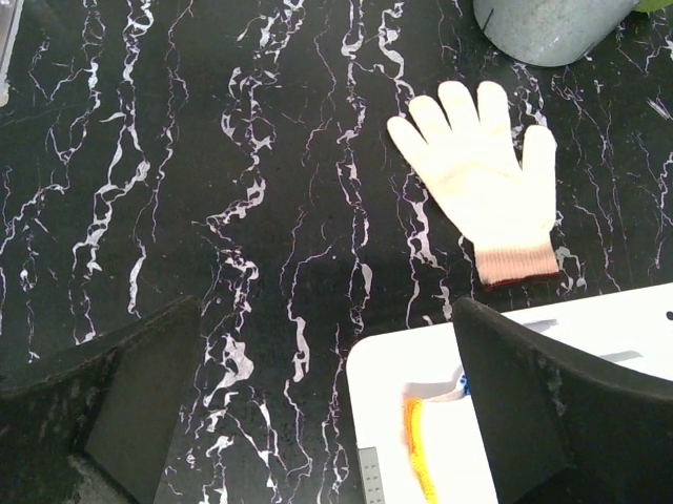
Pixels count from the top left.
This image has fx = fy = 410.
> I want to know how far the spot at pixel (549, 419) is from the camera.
3.4 in
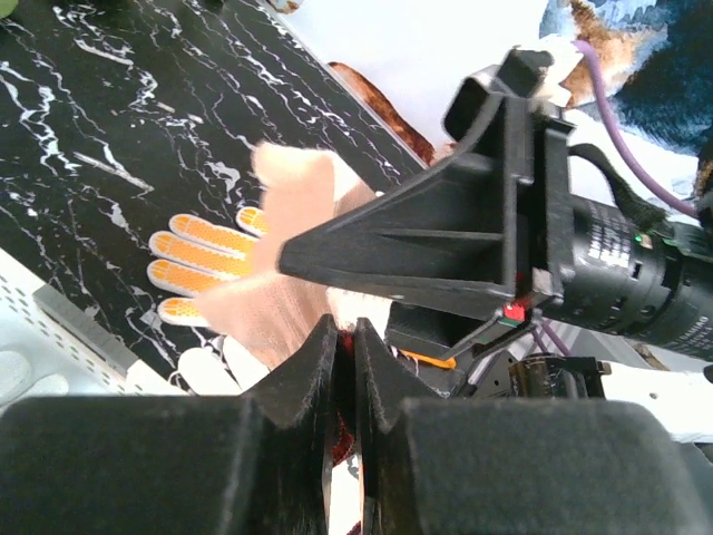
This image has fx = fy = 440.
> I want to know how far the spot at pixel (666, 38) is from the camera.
17.5 in
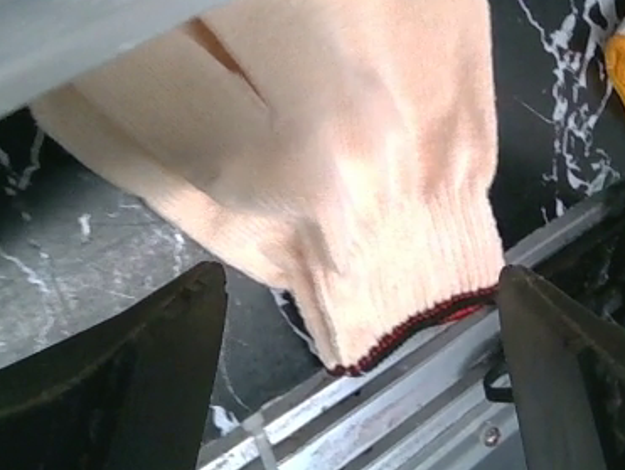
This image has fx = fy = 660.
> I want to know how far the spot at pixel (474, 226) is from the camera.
9.4 in
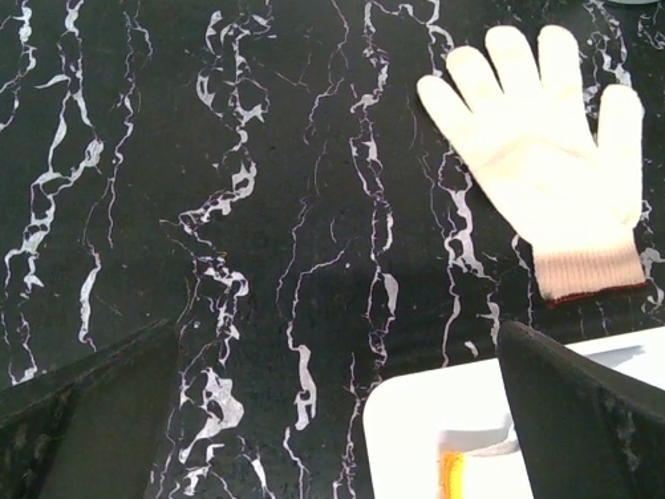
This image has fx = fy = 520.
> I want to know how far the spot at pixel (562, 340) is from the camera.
13.4 in
